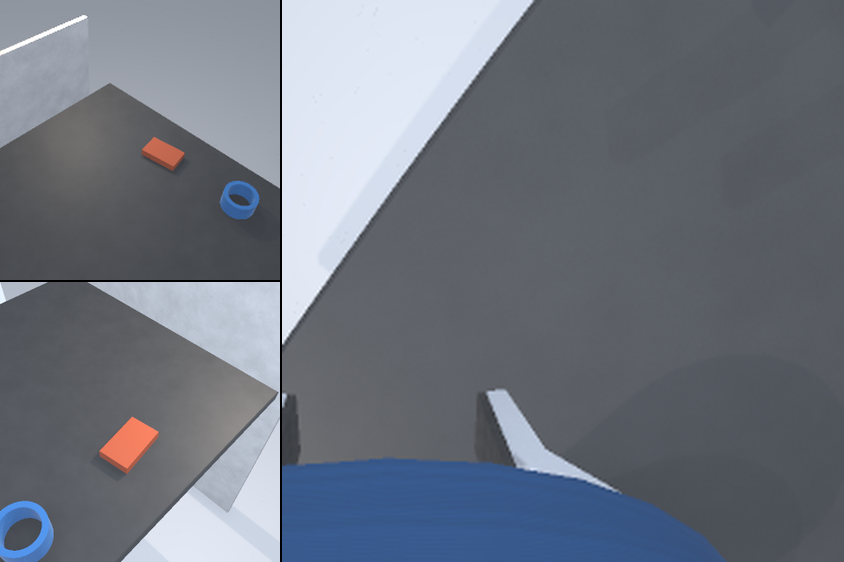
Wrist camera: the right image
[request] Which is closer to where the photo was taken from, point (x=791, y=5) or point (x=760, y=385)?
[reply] From the camera's viewpoint, the closer of point (x=791, y=5) and point (x=760, y=385) is point (x=791, y=5).
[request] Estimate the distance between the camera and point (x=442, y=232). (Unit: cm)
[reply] From where the picture was taken, point (x=442, y=232) is about 17.3 centimeters away.
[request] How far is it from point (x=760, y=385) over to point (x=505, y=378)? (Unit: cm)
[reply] As the crow flies, point (x=760, y=385) to point (x=505, y=378) is 8.8 centimeters.
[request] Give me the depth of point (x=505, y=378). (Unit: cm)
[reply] Judging by eye, point (x=505, y=378) is 19.0 centimeters from the camera.
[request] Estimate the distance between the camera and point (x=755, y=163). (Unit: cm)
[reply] From the viewpoint of this photo, point (x=755, y=163) is 16.9 centimeters away.
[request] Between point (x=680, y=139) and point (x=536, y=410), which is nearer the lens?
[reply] Of point (x=680, y=139) and point (x=536, y=410), the one nearer the lens is point (x=680, y=139).
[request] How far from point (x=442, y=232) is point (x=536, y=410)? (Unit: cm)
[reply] The straight-line distance between point (x=536, y=410) and point (x=442, y=232) is 6.7 centimeters.
